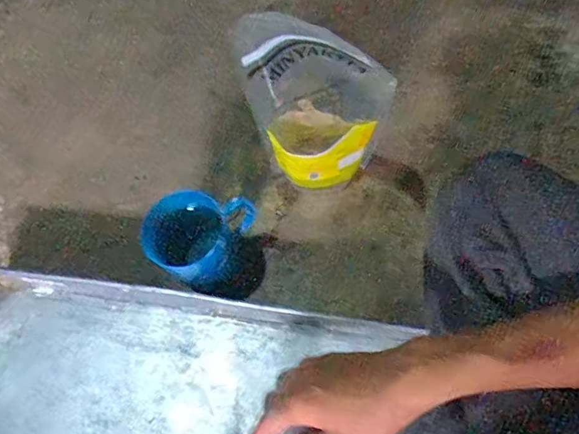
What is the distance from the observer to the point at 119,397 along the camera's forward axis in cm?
50.6

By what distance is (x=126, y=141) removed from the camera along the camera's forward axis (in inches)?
24.72

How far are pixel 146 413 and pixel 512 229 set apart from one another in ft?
1.304

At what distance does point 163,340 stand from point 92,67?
39.2 cm

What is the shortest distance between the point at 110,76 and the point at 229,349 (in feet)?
1.325

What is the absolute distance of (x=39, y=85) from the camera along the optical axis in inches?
25.98

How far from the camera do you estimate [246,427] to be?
48.7 centimetres

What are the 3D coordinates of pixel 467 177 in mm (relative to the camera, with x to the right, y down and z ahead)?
(149, -33, 392)

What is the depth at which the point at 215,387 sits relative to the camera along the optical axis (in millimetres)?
502

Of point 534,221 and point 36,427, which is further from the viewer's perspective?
point 36,427

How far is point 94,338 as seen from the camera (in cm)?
52.8

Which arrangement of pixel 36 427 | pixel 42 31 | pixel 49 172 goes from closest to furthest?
pixel 36 427 < pixel 49 172 < pixel 42 31

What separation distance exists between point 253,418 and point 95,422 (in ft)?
0.536

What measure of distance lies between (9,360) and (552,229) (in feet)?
1.794

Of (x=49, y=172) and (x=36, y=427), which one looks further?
(x=49, y=172)

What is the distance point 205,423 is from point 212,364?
58 mm

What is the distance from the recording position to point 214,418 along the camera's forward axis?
1.612 ft

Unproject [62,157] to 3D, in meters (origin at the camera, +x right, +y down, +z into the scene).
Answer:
(-0.295, -0.077, 0.620)

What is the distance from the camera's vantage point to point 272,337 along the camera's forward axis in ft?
1.695

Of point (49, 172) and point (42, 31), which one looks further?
point (42, 31)

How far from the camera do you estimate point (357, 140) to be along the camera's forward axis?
517 millimetres

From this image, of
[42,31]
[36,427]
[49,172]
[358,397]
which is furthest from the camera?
[42,31]

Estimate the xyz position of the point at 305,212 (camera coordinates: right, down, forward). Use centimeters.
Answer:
(2.0, -0.5, 57.0)
